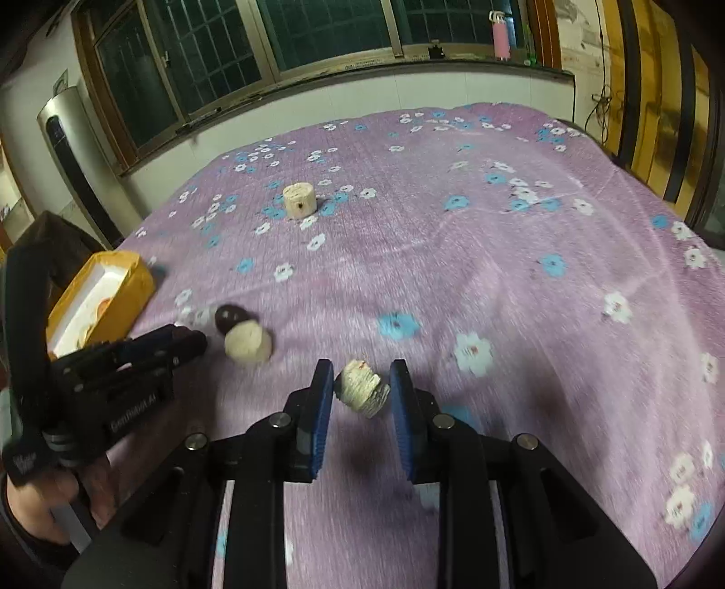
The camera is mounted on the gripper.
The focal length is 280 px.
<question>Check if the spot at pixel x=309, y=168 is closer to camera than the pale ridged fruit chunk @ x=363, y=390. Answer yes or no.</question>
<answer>No</answer>
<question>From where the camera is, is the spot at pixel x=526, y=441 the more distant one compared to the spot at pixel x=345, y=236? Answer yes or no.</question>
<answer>No</answer>
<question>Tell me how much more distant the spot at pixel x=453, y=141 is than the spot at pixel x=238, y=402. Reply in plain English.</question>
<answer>16.2 centimeters more distance.</answer>
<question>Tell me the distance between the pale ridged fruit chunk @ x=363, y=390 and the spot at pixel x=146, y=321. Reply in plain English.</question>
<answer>24.3 centimeters or so.</answer>
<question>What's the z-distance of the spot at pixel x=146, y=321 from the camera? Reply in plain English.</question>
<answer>Roughly 22.2 centimeters from the viewpoint.</answer>
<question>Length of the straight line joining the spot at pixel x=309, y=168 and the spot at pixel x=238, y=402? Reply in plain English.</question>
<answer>Approximately 32.3 centimeters.</answer>
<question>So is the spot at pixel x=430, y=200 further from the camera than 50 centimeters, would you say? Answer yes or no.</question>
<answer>No</answer>
